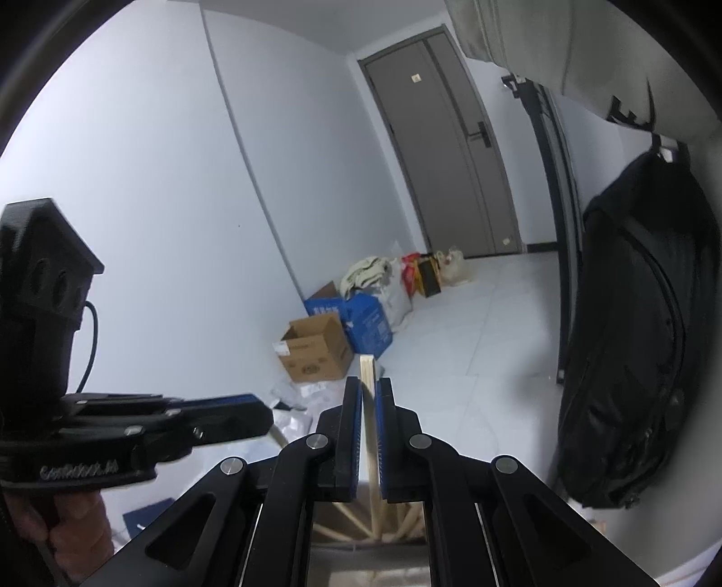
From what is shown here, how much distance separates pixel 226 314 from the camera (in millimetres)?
1007

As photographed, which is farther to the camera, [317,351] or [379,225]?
[379,225]

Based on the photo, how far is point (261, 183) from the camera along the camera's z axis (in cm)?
114.9

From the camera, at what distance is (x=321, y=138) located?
148.5 cm

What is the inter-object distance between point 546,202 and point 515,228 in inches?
13.92

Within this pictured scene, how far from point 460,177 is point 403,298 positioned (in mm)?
1201

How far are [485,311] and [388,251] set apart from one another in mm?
915

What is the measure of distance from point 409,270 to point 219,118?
4.725ft

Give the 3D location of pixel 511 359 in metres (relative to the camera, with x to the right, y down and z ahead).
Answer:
(0.590, 0.195, 1.037)

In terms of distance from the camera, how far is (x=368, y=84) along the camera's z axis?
1781 millimetres

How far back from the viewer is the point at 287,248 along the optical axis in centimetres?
128.6

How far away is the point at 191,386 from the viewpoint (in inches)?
33.71

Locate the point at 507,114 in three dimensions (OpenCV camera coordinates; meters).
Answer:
(1.022, -1.461, 1.465)

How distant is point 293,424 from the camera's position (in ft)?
3.373

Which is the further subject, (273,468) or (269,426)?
(269,426)

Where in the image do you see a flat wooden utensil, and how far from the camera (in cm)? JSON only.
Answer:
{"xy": [368, 375], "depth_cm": 12.7}

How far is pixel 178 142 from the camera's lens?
2.529ft

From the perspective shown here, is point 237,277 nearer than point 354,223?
Yes
